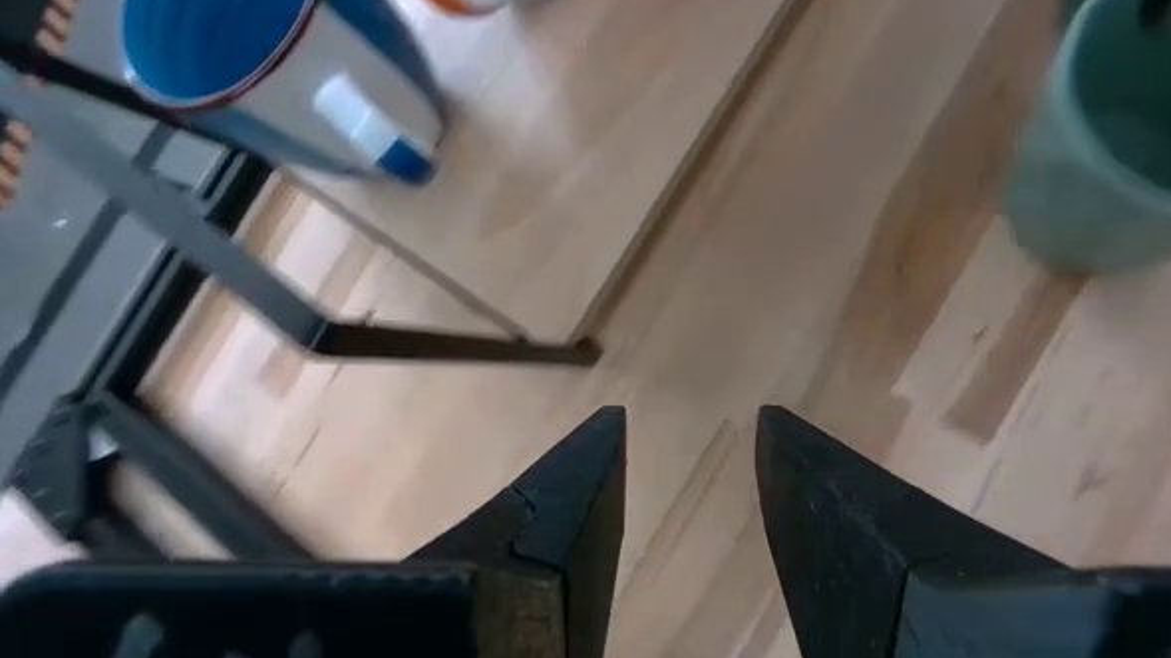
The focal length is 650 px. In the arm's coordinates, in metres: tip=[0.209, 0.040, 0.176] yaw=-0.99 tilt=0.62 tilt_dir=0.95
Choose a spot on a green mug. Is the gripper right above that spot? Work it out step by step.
Green mug: pixel (1124, 126)
Going straight down, the gripper lands at: (771, 457)
Offset right in the picture ~ 0.153 m
Offset up in the picture ~ 0.134 m
Picture right, in the arm's axes = (cos(yaw), sin(yaw)) = (cos(-0.99), sin(-0.99)) = (0.549, -0.836)
Picture up, in the arm's axes = (-sin(yaw), cos(yaw)) = (0.836, 0.549)
Move = offset right * picture right + offset up * picture up = 0.153 * (0.549, -0.836) + 0.134 * (0.836, 0.549) = (0.196, -0.054) m
Goal = tip + move = (0.209, 0.040) + (0.196, -0.054) = (0.405, -0.014) m
Length of the move = sqrt(0.196**2 + (-0.054)**2) = 0.203 m
Lined up (within 0.02 m)? 0.203 >= 0.02, so no
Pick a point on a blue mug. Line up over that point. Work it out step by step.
Blue mug: pixel (219, 42)
Going straight down, the gripper lands at: (771, 457)
Offset right in the picture ~ -0.202 m
Offset up in the picture ~ 0.161 m
Picture right, in the arm's axes = (cos(yaw), sin(yaw)) = (cos(-0.99), sin(-0.99)) = (0.549, -0.836)
Picture up, in the arm's axes = (-sin(yaw), cos(yaw)) = (0.836, 0.549)
Move = offset right * picture right + offset up * picture up = -0.202 * (0.549, -0.836) + 0.161 * (0.836, 0.549) = (0.024, 0.257) m
Goal = tip + move = (0.209, 0.040) + (0.024, 0.257) = (0.233, 0.297) m
Length of the move = sqrt(0.024**2 + 0.257**2) = 0.258 m
Already lined up (within 0.02 m)? 0.258 >= 0.02, so no
